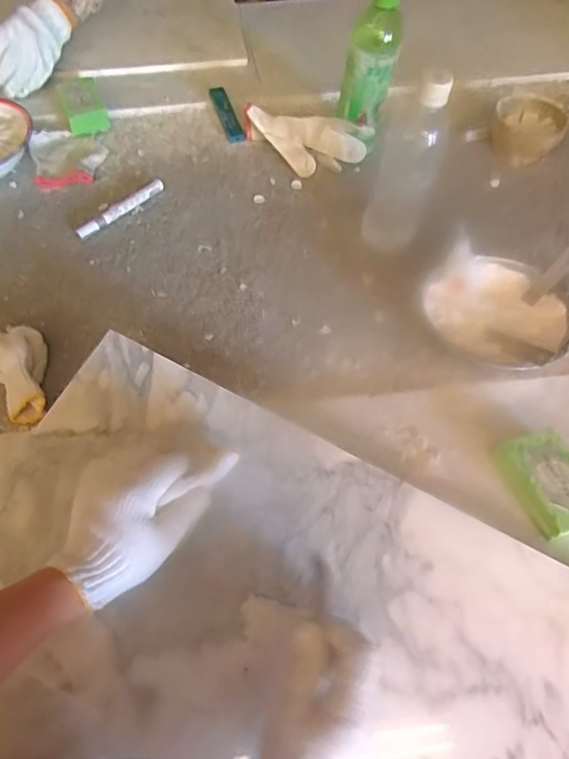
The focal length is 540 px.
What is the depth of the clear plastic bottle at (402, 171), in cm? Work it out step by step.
Endpoints: (435, 67), (385, 251)
True size ≈ 21.8 cm
Size in the image = √((435 − 385)² + (251 − 67)²) = 191 px
Distance = focal length × true size / size in the image = 540 × 21.8 / 191 = 61.6 cm
